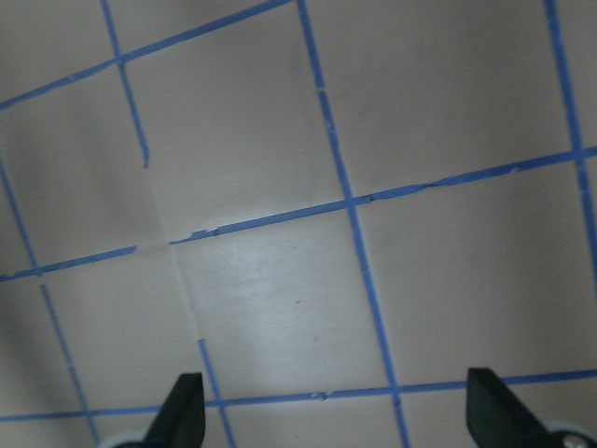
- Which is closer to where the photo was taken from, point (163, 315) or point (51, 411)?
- point (163, 315)
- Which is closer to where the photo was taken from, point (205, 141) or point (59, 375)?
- point (205, 141)
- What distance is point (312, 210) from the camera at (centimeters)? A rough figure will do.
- about 52 centimetres
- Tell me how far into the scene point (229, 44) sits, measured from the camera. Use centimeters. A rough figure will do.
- about 51 centimetres
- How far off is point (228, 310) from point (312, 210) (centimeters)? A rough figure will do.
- about 18 centimetres
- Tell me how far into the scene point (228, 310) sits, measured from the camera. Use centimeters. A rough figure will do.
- about 58 centimetres
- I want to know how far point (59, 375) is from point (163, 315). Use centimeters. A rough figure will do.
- about 23 centimetres
